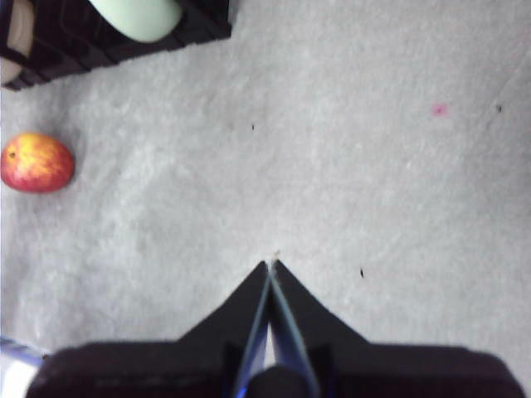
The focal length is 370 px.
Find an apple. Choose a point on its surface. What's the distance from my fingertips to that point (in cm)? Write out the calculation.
Where the fingertips would meet: pixel (271, 270), depth ~ 13.4 cm
Apple: pixel (37, 162), depth ~ 42.2 cm
Forward = object depth - fingertip depth = 42.2 - 13.4 = 28.8 cm
Right of the fingertips ~ -26.3 cm
Down from the fingertips ~ -6.5 cm
Total distance = sqrt(forward**2 + right**2 + down**2) = sqrt(28.8**2 + (-26.3)**2 + (-6.5)**2) = 39.5 cm
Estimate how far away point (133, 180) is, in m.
0.42
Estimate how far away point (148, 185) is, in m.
0.40
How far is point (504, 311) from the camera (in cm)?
23.6
